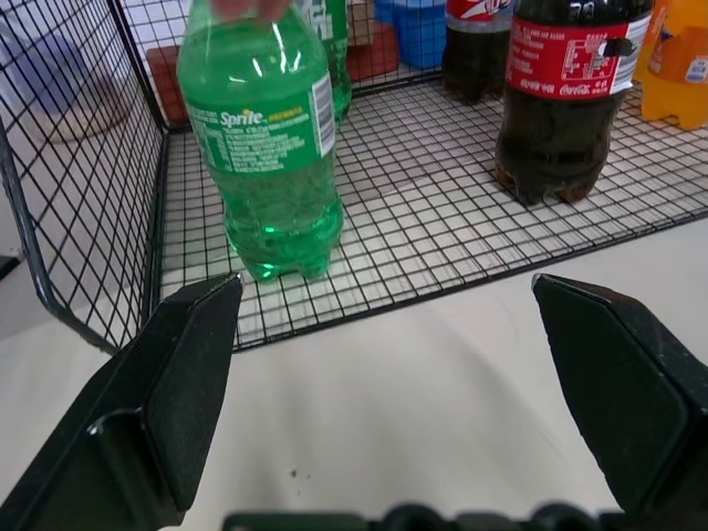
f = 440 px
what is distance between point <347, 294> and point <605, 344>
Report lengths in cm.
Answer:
15.7cm
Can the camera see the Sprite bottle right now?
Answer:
Yes
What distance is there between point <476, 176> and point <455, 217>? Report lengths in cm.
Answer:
4.9cm
